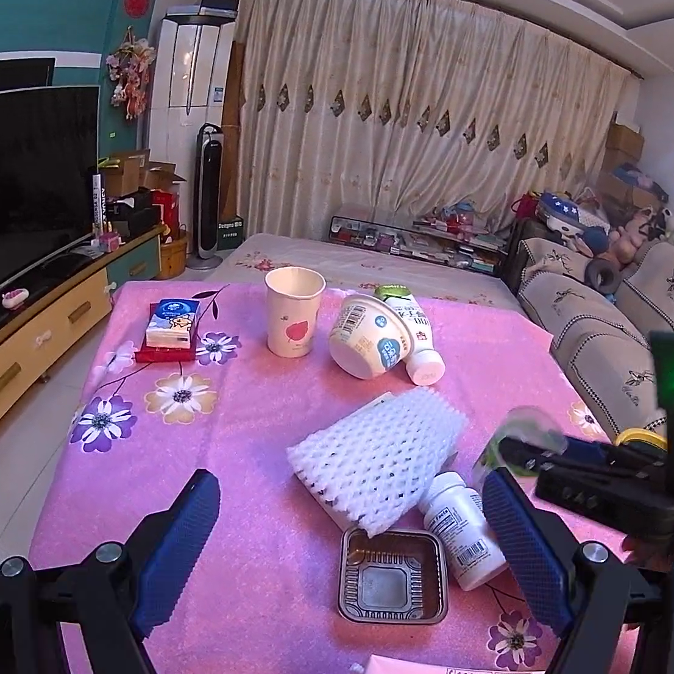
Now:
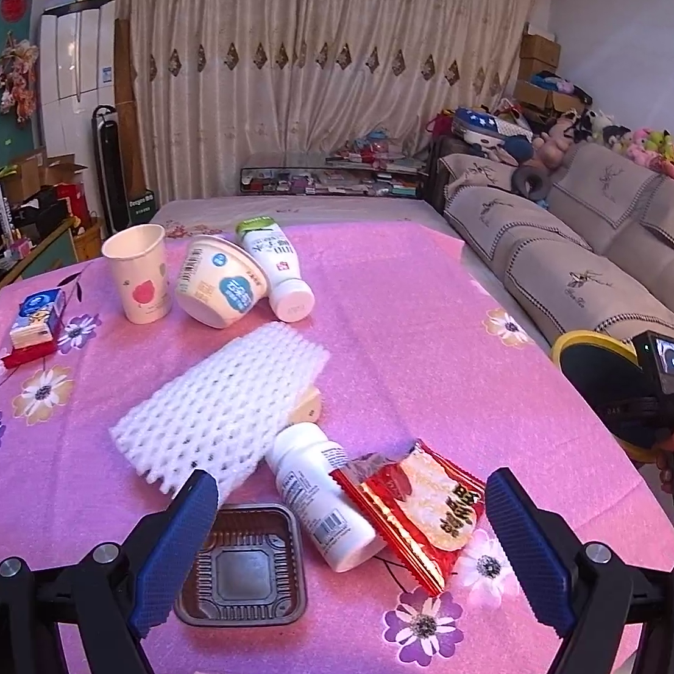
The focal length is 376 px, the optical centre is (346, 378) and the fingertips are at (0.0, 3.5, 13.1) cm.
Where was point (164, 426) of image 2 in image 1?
[345, 455]
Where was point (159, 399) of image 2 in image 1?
[337, 432]
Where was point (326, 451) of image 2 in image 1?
[472, 496]
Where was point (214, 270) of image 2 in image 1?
[375, 329]
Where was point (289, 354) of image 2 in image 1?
[441, 415]
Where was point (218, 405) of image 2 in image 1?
[391, 446]
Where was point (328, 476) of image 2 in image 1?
[475, 514]
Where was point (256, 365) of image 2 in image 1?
[418, 420]
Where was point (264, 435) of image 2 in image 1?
[425, 476]
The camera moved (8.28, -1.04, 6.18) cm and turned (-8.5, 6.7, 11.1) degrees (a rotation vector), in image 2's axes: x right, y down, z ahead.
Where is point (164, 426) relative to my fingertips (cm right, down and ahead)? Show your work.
Same point in image 1: (345, 455)
Lens distortion: too large to triangulate
Depth ≈ 20.4 cm
Right of the camera ≈ -10.8 cm
Down from the camera ≈ 2.9 cm
Offset = (right, down, depth) − fingertips = (-10.8, 2.9, 20.4) − (0.0, 3.5, 13.1) = (-10.8, -0.6, 7.3) cm
Is that point where the fingertips would close? no
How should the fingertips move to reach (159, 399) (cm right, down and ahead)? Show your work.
Same point in image 1: (337, 432)
Lens distortion: too large to triangulate
Depth ≈ 21.5 cm
Right of the camera ≈ -11.7 cm
Down from the camera ≈ 1.3 cm
Offset = (right, down, depth) − fingertips = (-11.7, 1.3, 21.5) − (0.0, 3.5, 13.1) = (-11.7, -2.2, 8.4) cm
Is that point where the fingertips would close? no
